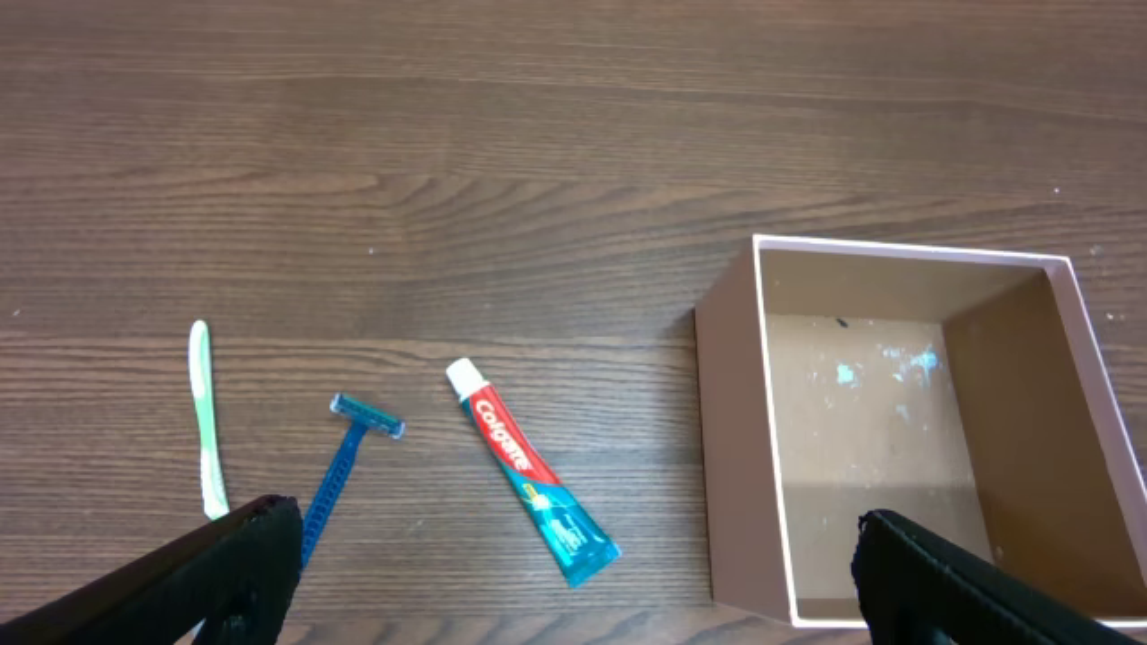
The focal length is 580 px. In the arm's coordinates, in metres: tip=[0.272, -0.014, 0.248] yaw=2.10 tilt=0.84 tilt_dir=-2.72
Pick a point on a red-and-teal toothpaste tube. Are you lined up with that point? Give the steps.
Red-and-teal toothpaste tube: pixel (579, 543)
Spot straight below the gripper: (518, 546)
Error right in the image ≈ 0.034 m
Error up in the image ≈ 0.001 m
Image right, in the arm's axes = (cos(yaw), sin(yaw)) = (cos(2.10), sin(2.10)) = (-0.505, 0.863)
Image up, in the arm's axes = (-sin(yaw), cos(yaw)) = (-0.863, -0.505)
Move = error right × image right + error up × image up = 0.034 × (-0.505, 0.863) + 0.001 × (-0.863, -0.505) = (-0.018, 0.029) m
Target = tip + move = (0.272, -0.014) + (-0.018, 0.029) = (0.254, 0.015) m
Length of the move = √((-0.018)² + 0.029²) = 0.034 m
Lined up (within 0.02 m)? 0.034 ≥ 0.02, so no
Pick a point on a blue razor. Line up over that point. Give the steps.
Blue razor: pixel (368, 420)
Spot straight below the gripper: (518, 546)
Error right in the image ≈ -0.088 m
Error up in the image ≈ 0.065 m
Image right, in the arm's axes = (cos(yaw), sin(yaw)) = (cos(2.10), sin(2.10)) = (-0.505, 0.863)
Image up, in the arm's axes = (-sin(yaw), cos(yaw)) = (-0.863, -0.505)
Move = error right × image right + error up × image up = -0.088 × (-0.505, 0.863) + 0.065 × (-0.863, -0.505) = (-0.012, -0.109) m
Target = tip + move = (0.272, -0.014) + (-0.012, -0.109) = (0.260, -0.123) m
Length of the move = √((-0.012)² + (-0.109)²) = 0.110 m
Already lined up (within 0.02 m)? 0.110 ≥ 0.02, so no
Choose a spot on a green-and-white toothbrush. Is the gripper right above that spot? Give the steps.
Green-and-white toothbrush: pixel (208, 450)
Spot straight below the gripper: (518, 546)
Error right in the image ≈ -0.176 m
Error up in the image ≈ 0.047 m
Image right, in the arm's axes = (cos(yaw), sin(yaw)) = (cos(2.10), sin(2.10)) = (-0.505, 0.863)
Image up, in the arm's axes = (-sin(yaw), cos(yaw)) = (-0.863, -0.505)
Move = error right × image right + error up × image up = -0.176 × (-0.505, 0.863) + 0.047 × (-0.863, -0.505) = (0.048, -0.176) m
Target = tip + move = (0.272, -0.014) + (0.048, -0.176) = (0.320, -0.190) m
Length of the move = √(0.048² + (-0.176)²) = 0.182 m
Lined up (within 0.02 m)? 0.182 ≥ 0.02, so no
